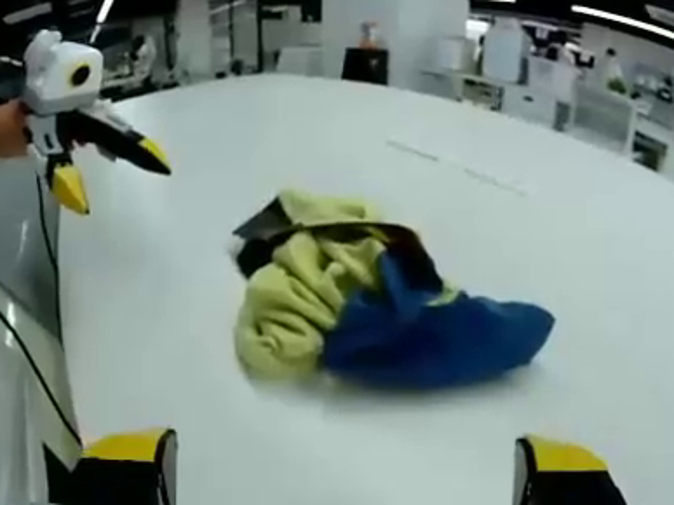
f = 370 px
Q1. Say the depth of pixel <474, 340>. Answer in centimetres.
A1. Around 20.9 centimetres.

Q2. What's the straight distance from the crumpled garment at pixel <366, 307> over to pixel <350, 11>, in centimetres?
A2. Around 338.4 centimetres.

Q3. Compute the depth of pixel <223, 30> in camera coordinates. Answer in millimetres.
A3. Around 5056 millimetres.

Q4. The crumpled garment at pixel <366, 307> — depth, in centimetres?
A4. Around 22.4 centimetres.

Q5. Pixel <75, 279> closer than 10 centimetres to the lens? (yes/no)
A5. No.

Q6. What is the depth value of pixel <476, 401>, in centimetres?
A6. Around 20.5 centimetres.

